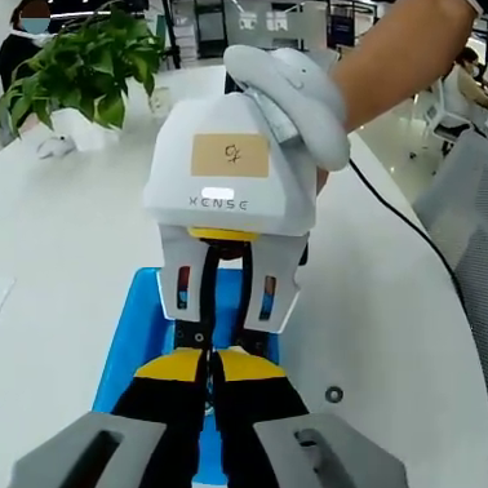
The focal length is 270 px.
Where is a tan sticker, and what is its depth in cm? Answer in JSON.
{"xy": [218, 154], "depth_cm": 8.9}
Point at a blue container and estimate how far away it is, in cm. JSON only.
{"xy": [143, 336], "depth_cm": 22.5}
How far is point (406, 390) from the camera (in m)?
0.16
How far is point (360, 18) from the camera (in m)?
3.51
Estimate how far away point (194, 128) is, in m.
0.09
